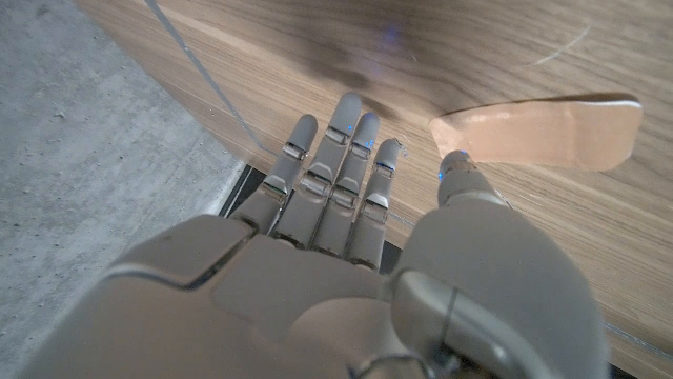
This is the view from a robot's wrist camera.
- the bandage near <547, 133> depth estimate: 13.1 centimeters.
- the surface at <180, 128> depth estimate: 53.7 centimeters.
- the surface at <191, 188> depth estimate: 63.8 centimeters.
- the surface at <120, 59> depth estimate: 39.1 centimeters.
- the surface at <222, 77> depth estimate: 28.4 centimeters.
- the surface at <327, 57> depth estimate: 16.6 centimeters.
